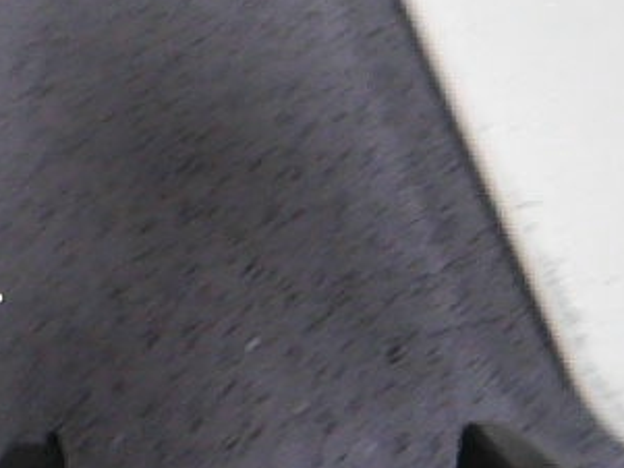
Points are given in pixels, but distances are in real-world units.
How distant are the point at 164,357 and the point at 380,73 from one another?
104 millimetres

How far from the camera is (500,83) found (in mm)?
294

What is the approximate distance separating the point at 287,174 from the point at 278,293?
3.6cm

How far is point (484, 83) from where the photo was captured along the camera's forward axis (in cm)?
29.4

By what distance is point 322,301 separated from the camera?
10.80 inches

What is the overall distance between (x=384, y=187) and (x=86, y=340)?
9.3 cm

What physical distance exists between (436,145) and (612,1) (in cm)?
6.8

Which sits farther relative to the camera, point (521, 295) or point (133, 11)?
point (133, 11)

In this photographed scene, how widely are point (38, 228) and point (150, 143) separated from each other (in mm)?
41

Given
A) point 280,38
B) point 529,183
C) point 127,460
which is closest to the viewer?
point 127,460

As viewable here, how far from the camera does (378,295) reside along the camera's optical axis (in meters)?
0.274

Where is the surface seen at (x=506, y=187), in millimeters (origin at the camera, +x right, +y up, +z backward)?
(53, 13, -280)

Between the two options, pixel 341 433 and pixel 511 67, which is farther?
pixel 511 67

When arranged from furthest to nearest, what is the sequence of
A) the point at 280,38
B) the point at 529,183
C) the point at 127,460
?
the point at 280,38 → the point at 529,183 → the point at 127,460

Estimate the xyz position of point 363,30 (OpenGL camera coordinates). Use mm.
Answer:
(15, 61, -306)

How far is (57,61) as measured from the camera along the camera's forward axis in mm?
306

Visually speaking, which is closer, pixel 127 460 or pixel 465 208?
pixel 127 460

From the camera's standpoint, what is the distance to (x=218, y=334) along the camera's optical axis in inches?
10.70

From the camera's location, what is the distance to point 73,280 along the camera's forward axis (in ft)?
0.916

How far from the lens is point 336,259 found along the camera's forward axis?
27.8 centimetres

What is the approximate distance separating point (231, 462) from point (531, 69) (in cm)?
14.0

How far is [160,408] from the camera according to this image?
0.869ft

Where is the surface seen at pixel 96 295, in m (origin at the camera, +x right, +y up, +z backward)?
(-0.060, -0.017, -0.277)
